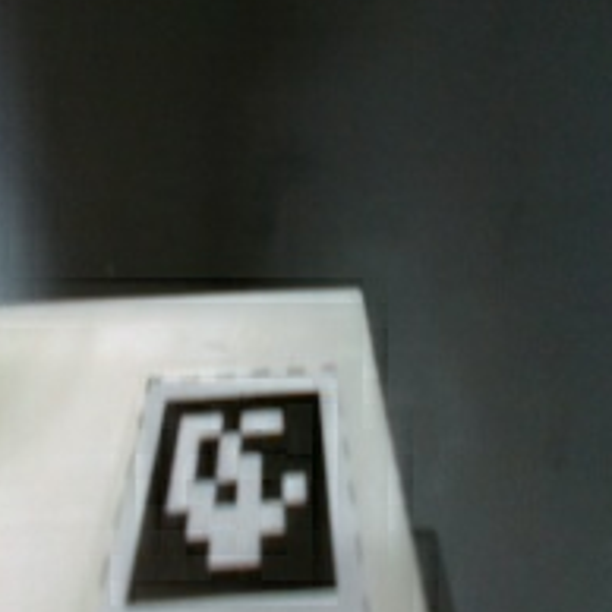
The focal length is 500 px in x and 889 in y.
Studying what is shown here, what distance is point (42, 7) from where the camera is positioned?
0.11m

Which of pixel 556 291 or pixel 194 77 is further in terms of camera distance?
pixel 556 291

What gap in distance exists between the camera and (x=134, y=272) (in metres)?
0.13

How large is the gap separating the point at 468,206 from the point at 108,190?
0.308ft

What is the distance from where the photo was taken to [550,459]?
156mm

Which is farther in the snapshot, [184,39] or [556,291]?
[556,291]

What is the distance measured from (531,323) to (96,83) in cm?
12.2

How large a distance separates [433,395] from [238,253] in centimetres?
6.2

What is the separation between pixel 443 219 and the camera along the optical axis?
13.5 cm

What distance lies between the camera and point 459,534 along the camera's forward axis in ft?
0.53

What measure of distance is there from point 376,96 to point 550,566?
10.7 centimetres

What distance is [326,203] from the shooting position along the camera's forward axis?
0.430ft

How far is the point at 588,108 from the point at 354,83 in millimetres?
61

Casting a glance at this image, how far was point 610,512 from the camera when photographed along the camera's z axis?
16.2 centimetres

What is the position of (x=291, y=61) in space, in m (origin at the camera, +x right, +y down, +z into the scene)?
(-0.003, -0.034, 0.122)

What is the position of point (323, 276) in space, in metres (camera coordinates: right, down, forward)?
(0.005, -0.005, 0.135)

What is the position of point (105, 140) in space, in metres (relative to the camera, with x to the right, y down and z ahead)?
(-0.050, -0.023, 0.123)

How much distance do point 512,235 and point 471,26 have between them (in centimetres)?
3.5

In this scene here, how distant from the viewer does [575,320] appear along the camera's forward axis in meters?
0.14

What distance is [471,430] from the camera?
0.15m
